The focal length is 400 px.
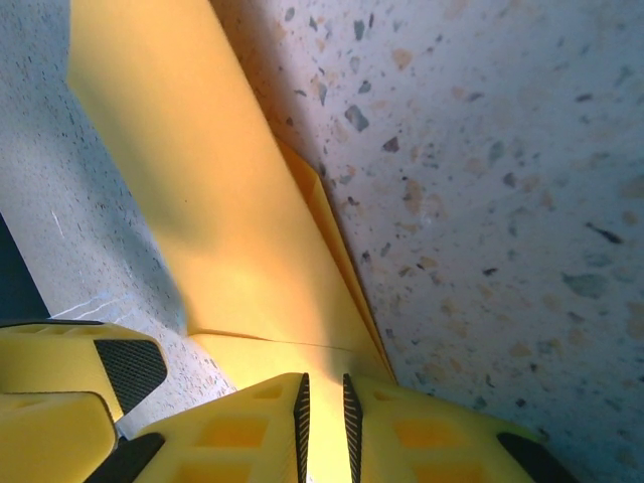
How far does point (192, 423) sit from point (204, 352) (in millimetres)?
97

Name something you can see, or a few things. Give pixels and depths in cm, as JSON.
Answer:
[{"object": "paper plane", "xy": [212, 222], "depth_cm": 10.8}]

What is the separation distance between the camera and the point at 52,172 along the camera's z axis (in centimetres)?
22.5

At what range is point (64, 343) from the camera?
13.5 cm

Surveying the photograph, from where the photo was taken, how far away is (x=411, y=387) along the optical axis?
3.13 inches

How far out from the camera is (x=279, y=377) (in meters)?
0.085

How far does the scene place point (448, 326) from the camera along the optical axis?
0.219 feet

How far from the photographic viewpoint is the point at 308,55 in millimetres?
66

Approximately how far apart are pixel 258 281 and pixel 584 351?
0.240 feet

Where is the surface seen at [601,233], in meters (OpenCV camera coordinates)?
(0.033, -0.001, 0.046)

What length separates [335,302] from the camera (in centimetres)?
8.4

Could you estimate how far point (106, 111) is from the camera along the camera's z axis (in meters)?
0.132

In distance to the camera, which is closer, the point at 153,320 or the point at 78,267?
the point at 153,320

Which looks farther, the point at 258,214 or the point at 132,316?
the point at 132,316

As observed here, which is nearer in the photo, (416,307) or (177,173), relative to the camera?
(416,307)

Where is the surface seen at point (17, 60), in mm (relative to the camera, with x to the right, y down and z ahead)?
(-147, -89, 188)

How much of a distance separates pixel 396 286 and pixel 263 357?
0.064 meters
